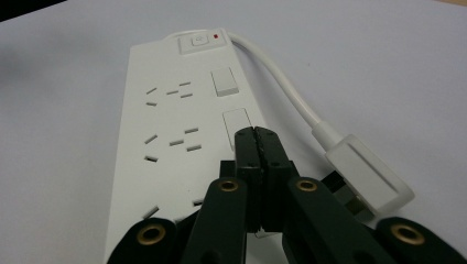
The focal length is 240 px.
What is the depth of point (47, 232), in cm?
12.8
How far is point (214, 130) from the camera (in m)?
0.131
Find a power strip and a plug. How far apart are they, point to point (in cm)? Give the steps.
Power strip: at (189, 106), depth ~ 14.6 cm
Plug: at (375, 184), depth ~ 9.5 cm
Offset in the image plane ~ 9.1 cm
Depth offset = 14.6 - 9.5 = 5.1 cm
Distance = sqrt(offset in the image plane**2 + depth offset**2) = sqrt(9.1**2 + 5.1**2) = 10.4 cm
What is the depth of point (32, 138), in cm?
17.7
